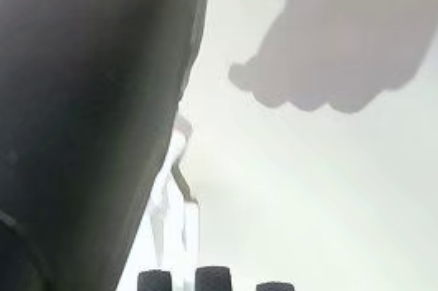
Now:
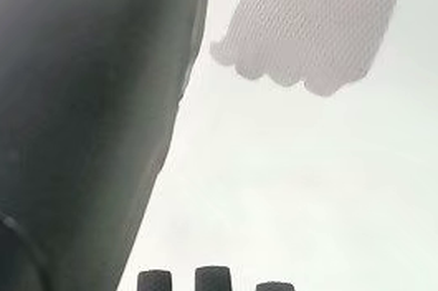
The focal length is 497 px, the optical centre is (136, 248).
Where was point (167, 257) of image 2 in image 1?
hidden
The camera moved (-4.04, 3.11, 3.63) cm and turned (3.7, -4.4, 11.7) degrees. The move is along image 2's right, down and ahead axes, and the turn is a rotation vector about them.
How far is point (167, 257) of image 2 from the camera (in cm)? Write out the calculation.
Same point in image 1: hidden, so can't triangulate
Depth ≈ 47.2 cm
